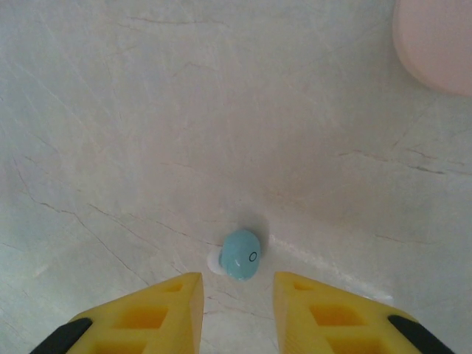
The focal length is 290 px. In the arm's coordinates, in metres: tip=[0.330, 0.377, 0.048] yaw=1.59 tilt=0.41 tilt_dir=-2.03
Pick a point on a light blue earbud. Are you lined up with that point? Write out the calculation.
Light blue earbud: at (240, 256)
Going straight down, the gripper lands at: (260, 247)
Gap right in the picture ≈ -0.007 m
Gap up in the picture ≈ -0.002 m
Picture right, in the arm's axes = (cos(yaw), sin(yaw)) = (cos(1.59), sin(1.59)) = (-0.019, 1.000)
Picture up, in the arm's axes = (-sin(yaw), cos(yaw)) = (-1.000, -0.019)
Move = gap right × picture right + gap up × picture up = -0.007 × (-0.019, 1.000) + (-0.002) × (-1.000, -0.019) = (0.002, -0.007) m
Goal = tip + move = (0.330, 0.377) + (0.002, -0.007) = (0.332, 0.370) m
Distance to move = √(0.002² + (-0.007)²) = 0.007 m
Lined up (within 0.02 m)? 0.007 < 0.02, so yes
